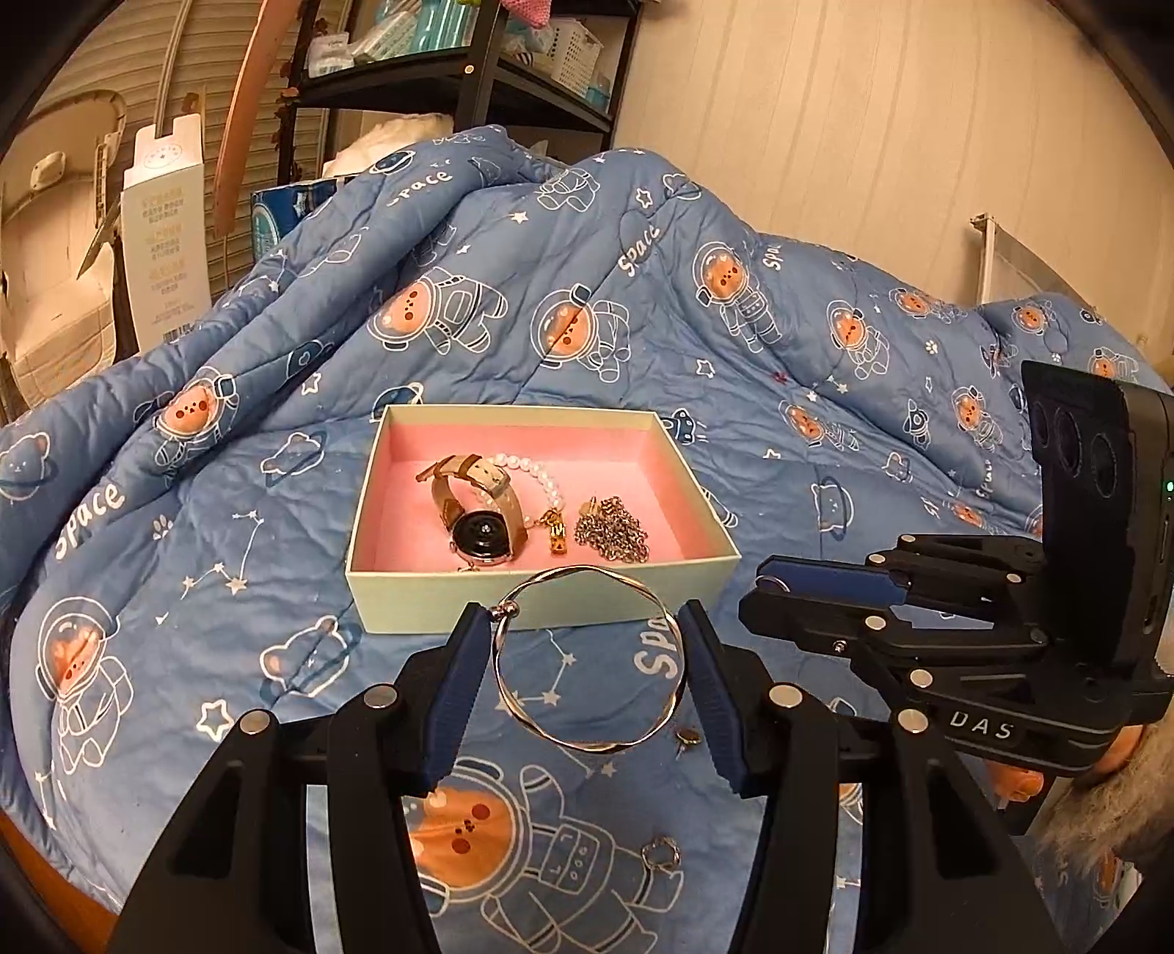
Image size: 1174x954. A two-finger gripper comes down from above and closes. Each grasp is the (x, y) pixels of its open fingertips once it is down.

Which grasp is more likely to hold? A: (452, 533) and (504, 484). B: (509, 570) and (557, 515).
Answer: A

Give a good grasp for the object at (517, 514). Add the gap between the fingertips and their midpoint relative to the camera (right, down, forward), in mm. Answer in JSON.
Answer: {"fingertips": [[430, 534], [522, 484]], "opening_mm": 72, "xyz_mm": [-62, 7, 258]}

